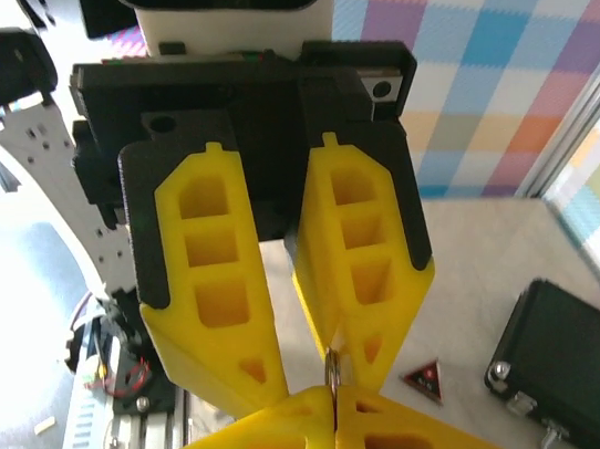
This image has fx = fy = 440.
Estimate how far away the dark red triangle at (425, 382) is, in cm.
63.9
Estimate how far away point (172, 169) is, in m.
0.099
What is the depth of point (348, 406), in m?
0.080
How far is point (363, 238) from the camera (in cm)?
11.0
